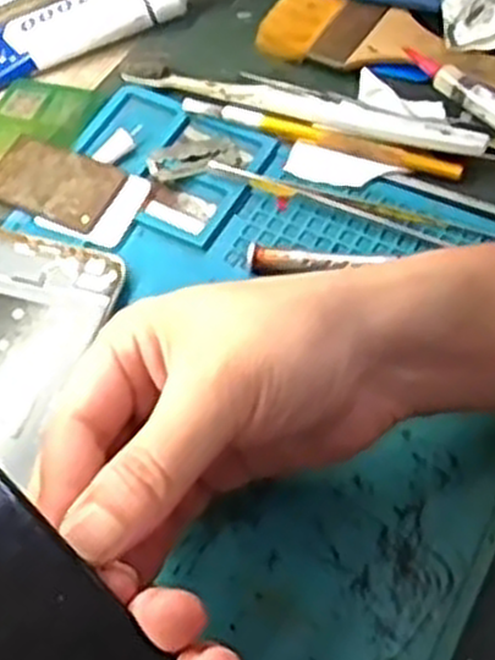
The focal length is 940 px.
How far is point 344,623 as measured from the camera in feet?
1.066

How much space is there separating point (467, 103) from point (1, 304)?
0.751 ft

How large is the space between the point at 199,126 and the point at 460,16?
5.47 inches

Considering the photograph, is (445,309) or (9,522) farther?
(445,309)

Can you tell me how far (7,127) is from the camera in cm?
45.4

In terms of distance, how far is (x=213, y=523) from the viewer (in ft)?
1.135

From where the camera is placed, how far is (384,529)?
339mm

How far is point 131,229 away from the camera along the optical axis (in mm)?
416

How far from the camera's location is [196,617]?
24.2 cm

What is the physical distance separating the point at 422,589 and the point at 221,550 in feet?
0.233

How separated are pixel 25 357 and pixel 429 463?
6.56 inches

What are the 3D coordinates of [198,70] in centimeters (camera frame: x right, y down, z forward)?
(-2.5, -13.0, 46.1)

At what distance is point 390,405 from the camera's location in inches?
12.07

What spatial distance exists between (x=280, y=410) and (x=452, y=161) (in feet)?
0.613

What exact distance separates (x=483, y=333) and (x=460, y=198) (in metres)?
0.123

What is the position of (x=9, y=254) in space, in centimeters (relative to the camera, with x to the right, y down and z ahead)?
(-10.3, -3.3, 40.8)

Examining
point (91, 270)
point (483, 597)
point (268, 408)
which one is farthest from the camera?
point (91, 270)

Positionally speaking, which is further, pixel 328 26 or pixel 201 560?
pixel 328 26

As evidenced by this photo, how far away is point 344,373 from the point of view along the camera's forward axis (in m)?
0.285

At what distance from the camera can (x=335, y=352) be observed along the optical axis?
0.283 meters

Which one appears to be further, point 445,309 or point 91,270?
point 91,270

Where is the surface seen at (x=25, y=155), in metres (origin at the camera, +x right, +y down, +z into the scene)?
(-0.104, -0.082, 0.438)

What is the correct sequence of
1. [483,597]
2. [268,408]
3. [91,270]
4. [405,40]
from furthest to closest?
[405,40] → [91,270] → [483,597] → [268,408]
